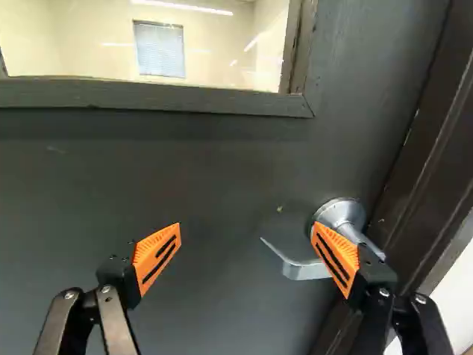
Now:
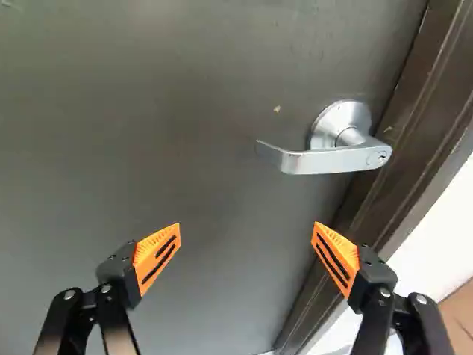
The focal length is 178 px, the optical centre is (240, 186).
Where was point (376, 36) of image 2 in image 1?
[365, 152]
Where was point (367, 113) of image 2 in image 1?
[361, 210]
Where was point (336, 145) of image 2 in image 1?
hidden
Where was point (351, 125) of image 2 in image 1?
[346, 220]
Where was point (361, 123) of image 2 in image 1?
[356, 219]
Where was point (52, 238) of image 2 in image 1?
hidden
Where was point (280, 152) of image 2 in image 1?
[281, 260]
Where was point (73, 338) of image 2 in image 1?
on the gripper
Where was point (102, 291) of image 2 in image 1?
on the gripper
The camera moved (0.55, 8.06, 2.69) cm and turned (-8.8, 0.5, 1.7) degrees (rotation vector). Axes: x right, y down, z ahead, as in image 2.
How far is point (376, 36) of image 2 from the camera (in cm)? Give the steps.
Match in image 1: (365, 152)
Lens distortion: small
Corrected for the turn = (365, 152) rotated by (8.8, -0.5, -1.7) degrees = (367, 119)
Disparity in y = 119 − 36 = 83 px
Pixels from centre = 119 − 186 = -67 px
Depth = (focal length × move down − pixels from centre × move ahead) / disparity = (178 × 8.06 − (-67) × 2.69) / 83 = (1434.68 − (-180.23)) / 83 = 1614.91 / 83 = 19.5 cm
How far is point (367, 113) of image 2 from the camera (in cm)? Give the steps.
Match in image 1: (361, 210)
Lens distortion: small
Corrected for the turn = (361, 210) rotated by (8.8, -0.5, -1.7) degrees = (358, 179)
Disparity in y = 179 − 113 = 66 px
Pixels from centre = 179 − 186 = -7 px
Depth = (focal length × move down − pixels from centre × move ahead) / disparity = (178 × 8.06 − (-7) × 2.69) / 66 = (1434.68 − (-18.83)) / 66 = 1453.51 / 66 = 22.0 cm
